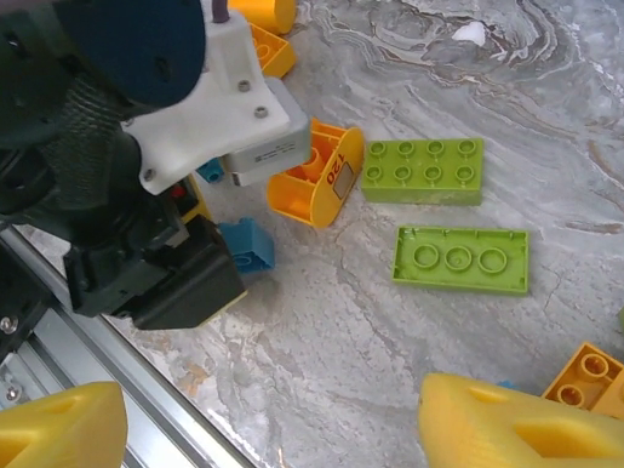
- Does reaching the eight-stud lime green brick at pixel (422,166) mean moving the hand left or right?
- right
- Does reaching the orange stud brick at pixel (604,380) mean moving the hand left or right?
- right
- Does reaching the three-stud lime green plate at pixel (461,261) mean moving the hand left or right?
- right
- Give the depth of the eight-stud lime green brick at pixel (422,166) relative to the camera. No need to be exact.
- 260 millimeters
- how far do I still have to push forward to be even with the three-stud lime green plate at pixel (461,261)
No need to be exact.
- 140 millimeters
